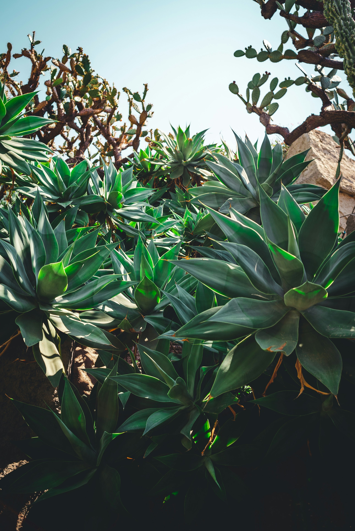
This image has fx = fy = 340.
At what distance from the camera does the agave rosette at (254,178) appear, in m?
Roughly 2.08 m.
